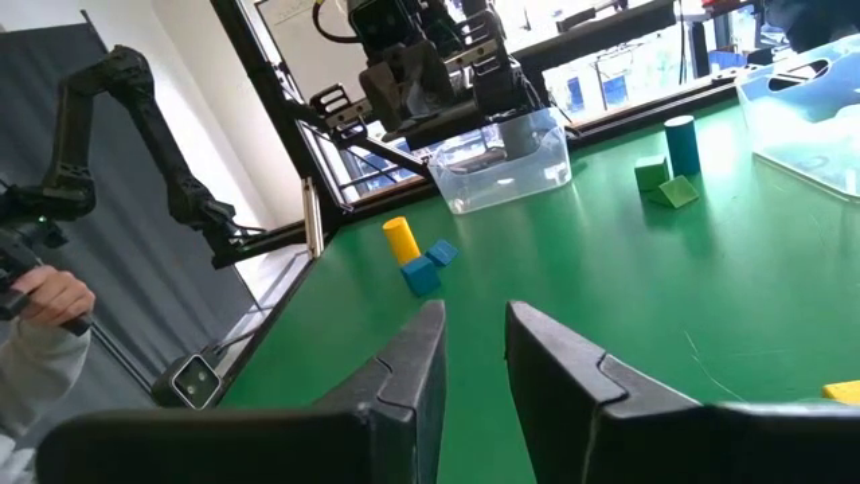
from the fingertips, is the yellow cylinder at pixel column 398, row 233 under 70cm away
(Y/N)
Y
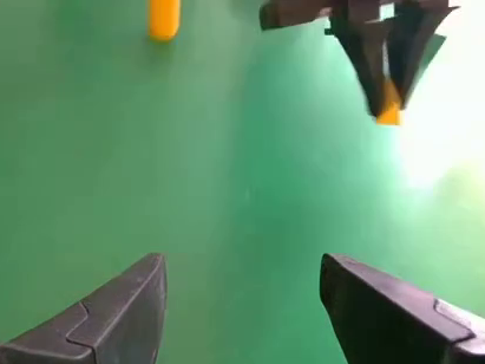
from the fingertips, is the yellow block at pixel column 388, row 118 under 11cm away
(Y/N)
N
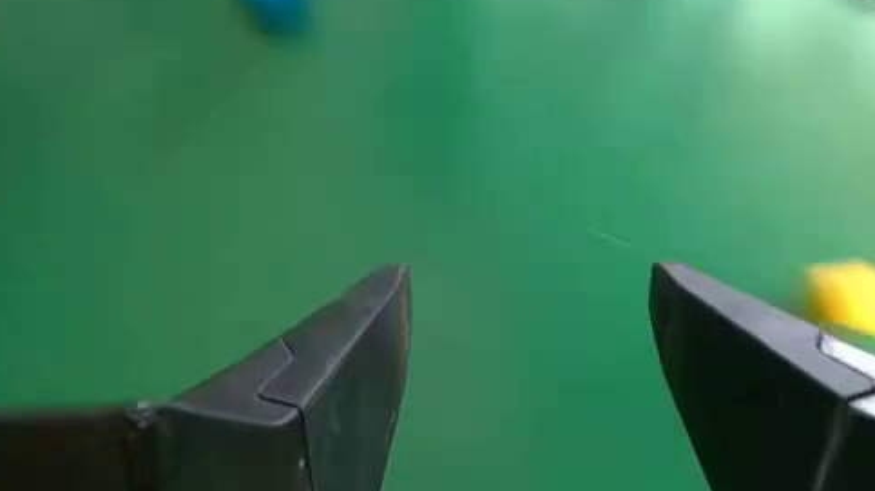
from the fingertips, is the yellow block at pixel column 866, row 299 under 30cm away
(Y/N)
Y
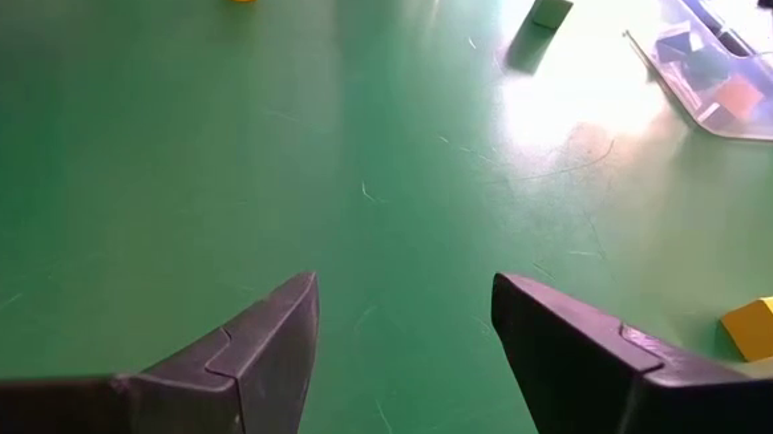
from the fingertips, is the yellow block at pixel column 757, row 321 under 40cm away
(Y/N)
Y
